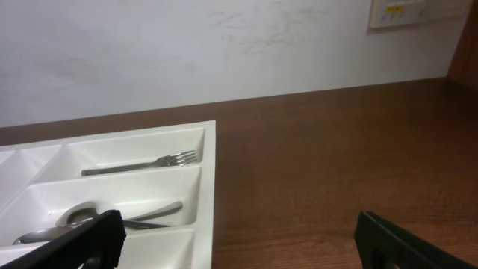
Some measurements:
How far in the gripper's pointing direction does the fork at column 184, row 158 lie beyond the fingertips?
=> Approximately 29.3 cm.
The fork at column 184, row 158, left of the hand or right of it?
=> Left.
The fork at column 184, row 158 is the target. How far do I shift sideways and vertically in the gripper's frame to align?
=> Left 9.2 cm, down 14.2 cm.
